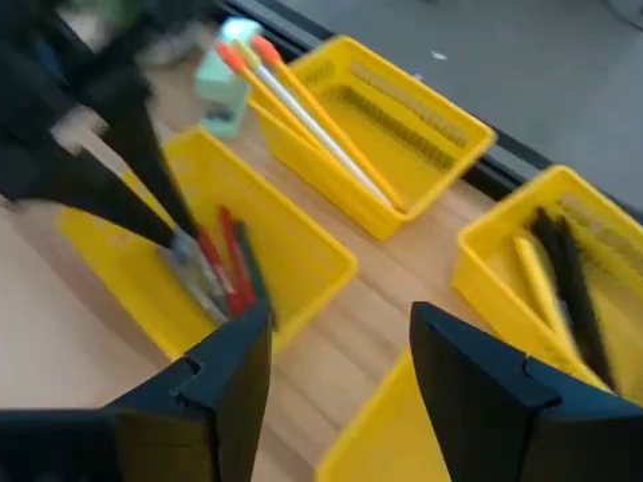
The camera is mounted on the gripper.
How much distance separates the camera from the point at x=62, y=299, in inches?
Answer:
Approximately 11.4 inches.
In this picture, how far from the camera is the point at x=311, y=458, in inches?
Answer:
Approximately 10.0 inches.
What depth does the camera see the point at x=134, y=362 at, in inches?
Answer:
Approximately 10.7 inches.
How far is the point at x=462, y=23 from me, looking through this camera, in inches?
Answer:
Approximately 73.1 inches.
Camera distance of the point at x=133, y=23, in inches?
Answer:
Approximately 7.0 inches.
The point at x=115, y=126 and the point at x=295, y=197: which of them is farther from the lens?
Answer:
The point at x=295, y=197.
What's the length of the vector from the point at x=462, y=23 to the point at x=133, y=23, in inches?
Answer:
Approximately 78.3 inches.
